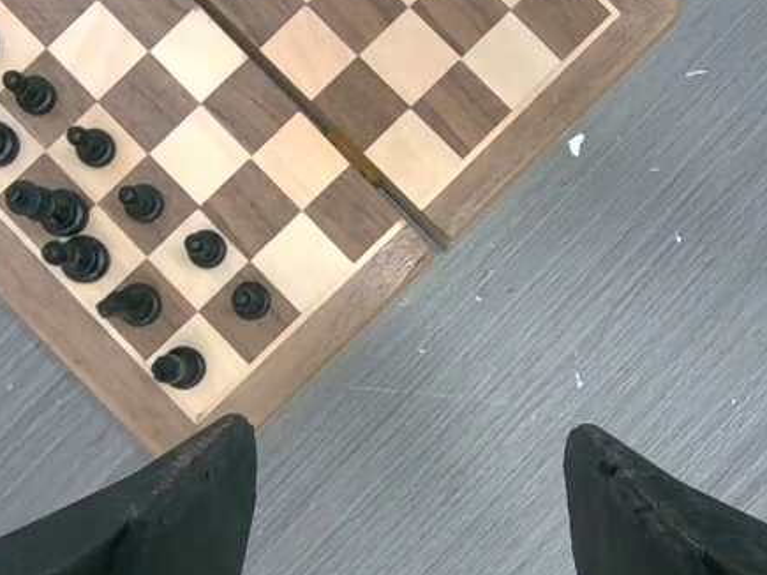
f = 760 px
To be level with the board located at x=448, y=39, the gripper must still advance 219 millimetres.
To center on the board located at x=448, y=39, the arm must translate right.
